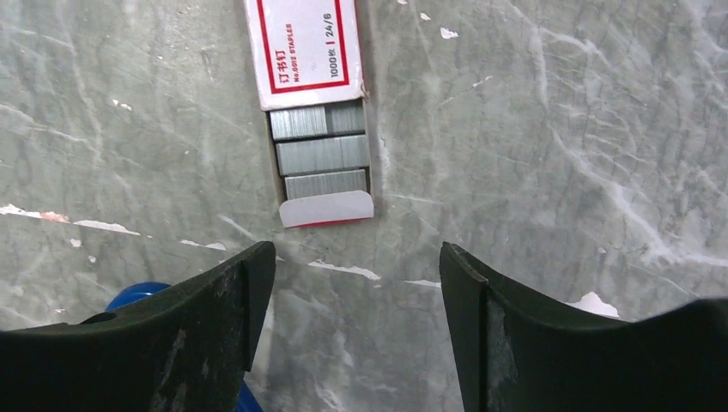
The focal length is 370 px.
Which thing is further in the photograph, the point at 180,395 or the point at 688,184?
the point at 688,184

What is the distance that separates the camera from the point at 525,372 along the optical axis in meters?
0.07

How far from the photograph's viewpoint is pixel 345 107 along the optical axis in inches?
5.28

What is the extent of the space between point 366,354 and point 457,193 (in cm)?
8.2

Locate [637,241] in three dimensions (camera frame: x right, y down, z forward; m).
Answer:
(0.119, 0.017, 0.165)

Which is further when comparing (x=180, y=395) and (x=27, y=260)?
(x=27, y=260)

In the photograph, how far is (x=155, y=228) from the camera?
0.15 metres

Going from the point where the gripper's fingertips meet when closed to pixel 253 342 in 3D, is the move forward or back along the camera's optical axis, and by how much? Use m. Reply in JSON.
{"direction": "back", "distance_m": 0.024}

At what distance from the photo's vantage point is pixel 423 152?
151 mm

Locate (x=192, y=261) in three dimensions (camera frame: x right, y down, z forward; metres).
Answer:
(-0.073, 0.024, 0.153)

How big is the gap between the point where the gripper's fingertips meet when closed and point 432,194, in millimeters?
39

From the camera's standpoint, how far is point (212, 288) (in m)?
0.10

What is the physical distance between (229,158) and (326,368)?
0.10 meters

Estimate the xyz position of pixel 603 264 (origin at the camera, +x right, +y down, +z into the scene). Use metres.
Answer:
(0.105, 0.027, 0.166)

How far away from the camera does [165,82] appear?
139mm

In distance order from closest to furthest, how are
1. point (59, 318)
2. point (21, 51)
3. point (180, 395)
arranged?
point (180, 395) → point (21, 51) → point (59, 318)

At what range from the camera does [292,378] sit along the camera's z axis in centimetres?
16.7

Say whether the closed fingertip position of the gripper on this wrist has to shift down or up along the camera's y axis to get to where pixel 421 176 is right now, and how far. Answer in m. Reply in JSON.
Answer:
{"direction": "up", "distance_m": 0.030}

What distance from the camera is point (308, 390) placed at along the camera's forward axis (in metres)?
0.17

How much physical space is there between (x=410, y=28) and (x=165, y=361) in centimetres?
13.1

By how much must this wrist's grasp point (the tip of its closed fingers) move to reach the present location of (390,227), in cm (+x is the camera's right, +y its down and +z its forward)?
(1.4, -0.9, 0.7)

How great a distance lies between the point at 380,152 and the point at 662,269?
0.14 metres

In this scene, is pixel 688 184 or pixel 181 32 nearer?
pixel 181 32

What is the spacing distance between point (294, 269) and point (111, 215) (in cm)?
7.6

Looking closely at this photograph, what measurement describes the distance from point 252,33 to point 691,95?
0.18m

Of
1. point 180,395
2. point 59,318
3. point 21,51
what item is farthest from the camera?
point 59,318

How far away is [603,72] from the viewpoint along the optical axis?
0.489 ft
